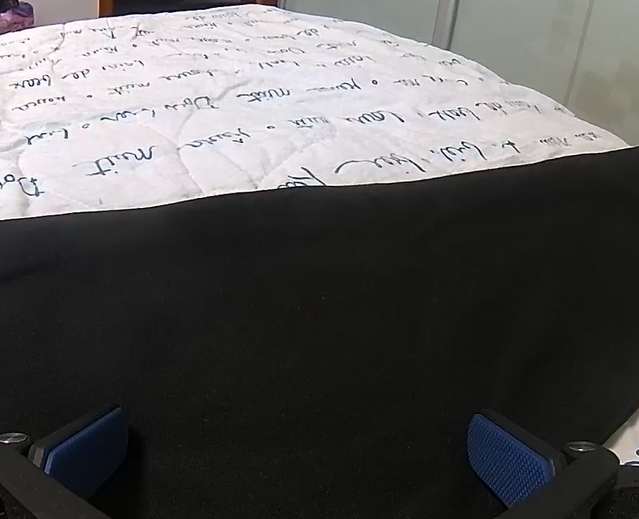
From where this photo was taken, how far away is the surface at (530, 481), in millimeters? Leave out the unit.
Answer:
100
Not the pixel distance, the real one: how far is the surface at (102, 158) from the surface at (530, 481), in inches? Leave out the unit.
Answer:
10
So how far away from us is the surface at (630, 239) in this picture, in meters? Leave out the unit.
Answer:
0.24
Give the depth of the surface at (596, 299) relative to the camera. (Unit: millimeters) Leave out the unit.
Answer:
200
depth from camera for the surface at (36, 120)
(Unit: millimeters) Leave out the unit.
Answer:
306
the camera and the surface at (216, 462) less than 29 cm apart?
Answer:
yes
